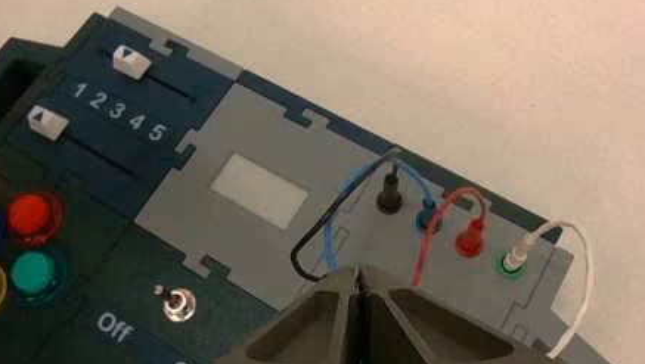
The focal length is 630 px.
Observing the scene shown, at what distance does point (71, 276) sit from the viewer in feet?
1.073

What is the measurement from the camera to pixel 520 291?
12.00 inches

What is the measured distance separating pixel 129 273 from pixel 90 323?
31 millimetres

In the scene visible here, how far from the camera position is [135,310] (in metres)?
0.318

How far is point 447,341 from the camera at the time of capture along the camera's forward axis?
0.096 metres

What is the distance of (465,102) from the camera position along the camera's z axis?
0.443 metres

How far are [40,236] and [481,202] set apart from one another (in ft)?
0.764

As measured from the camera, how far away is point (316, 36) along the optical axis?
18.67 inches

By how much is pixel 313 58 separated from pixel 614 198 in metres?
0.229

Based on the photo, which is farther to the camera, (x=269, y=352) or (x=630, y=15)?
(x=630, y=15)

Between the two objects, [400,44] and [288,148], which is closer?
[288,148]

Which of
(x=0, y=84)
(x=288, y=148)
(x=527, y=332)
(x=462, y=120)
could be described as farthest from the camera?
(x=462, y=120)

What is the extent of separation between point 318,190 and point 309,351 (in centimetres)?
24.2

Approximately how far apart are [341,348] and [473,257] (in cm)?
23.0

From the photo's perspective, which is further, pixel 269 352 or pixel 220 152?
pixel 220 152

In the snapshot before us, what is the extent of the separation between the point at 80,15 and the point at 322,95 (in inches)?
8.35

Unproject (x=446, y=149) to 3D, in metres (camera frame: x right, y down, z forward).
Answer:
(0.085, -0.022, 0.430)

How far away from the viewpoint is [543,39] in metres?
0.459

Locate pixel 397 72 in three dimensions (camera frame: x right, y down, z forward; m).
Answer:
(0.055, -0.079, 0.457)

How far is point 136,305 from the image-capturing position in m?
0.319

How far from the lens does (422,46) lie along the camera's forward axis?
464 millimetres

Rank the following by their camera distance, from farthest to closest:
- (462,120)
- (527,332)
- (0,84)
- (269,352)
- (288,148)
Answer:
(462,120) > (0,84) > (288,148) > (527,332) > (269,352)

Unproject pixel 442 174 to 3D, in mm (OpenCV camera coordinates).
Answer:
(63, -4, 332)
